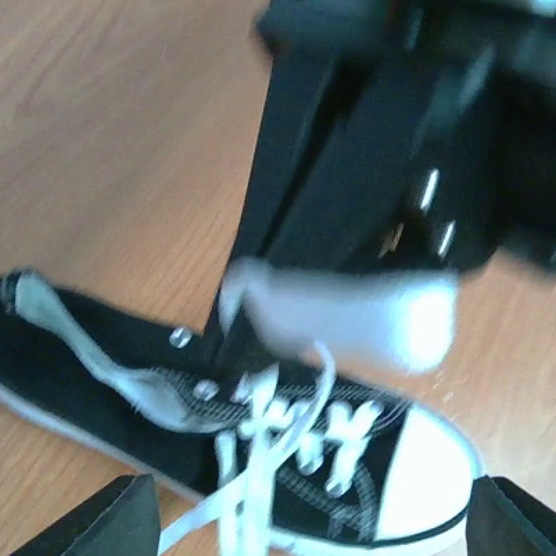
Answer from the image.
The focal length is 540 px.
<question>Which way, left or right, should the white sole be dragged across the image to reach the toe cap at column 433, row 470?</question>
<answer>right</answer>
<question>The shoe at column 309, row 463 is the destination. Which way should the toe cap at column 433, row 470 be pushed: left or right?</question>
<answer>left</answer>
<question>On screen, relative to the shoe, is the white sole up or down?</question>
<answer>down</answer>
